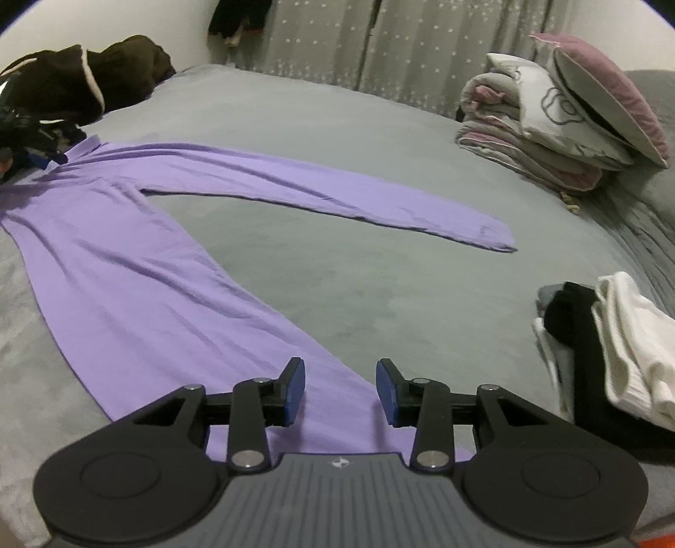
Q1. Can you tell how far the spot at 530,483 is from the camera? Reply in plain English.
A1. Looks like 4.3cm.

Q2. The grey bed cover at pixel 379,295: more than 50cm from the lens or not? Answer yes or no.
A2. No

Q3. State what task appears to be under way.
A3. A garment laid out on a bed appears to be in the process of being folded.

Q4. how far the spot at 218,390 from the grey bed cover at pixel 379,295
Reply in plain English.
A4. Roughly 15.0cm in a straight line.

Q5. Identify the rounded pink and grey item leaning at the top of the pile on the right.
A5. It is a pillow or cushion.

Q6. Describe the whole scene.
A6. A purple long-sleeved garment is spread out on a grey bed, with a black two-fingered gripper in the foreground. Folded bedding and a pillow are piled at the upper right, and a stack of folded black, white and grey cloth items sits below them. Patterned grey curtains hang in the background, and dark brown and black items lie at the upper left.

